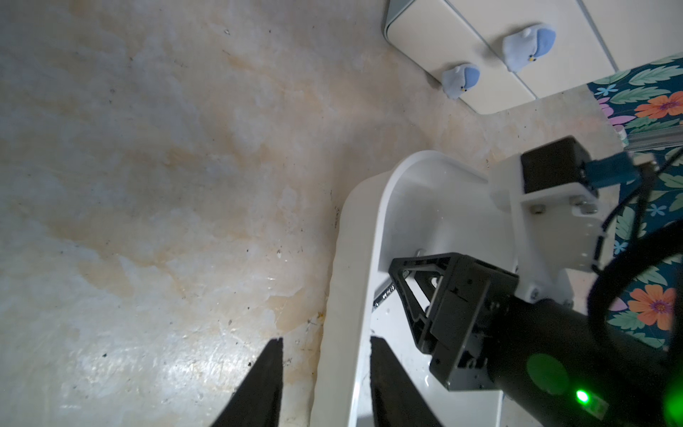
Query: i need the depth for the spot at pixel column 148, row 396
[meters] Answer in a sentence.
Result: The estimated depth of the spot at pixel column 148, row 396 from the camera is 0.140 meters.
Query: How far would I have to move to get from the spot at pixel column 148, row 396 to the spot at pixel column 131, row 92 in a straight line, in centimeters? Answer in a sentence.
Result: A string stretched from the spot at pixel column 148, row 396 to the spot at pixel column 131, row 92 would measure 16.5 centimeters.
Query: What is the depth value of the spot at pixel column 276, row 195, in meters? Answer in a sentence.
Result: Relative to the camera, the spot at pixel column 276, row 195 sits at a depth of 0.174 meters.
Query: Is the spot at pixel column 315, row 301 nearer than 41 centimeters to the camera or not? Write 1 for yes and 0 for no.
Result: 1
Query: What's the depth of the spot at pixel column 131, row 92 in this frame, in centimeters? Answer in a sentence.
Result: Relative to the camera, the spot at pixel column 131, row 92 sits at a depth of 13.4 centimeters.
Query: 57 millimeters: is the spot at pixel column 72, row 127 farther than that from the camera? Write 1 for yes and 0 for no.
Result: 1
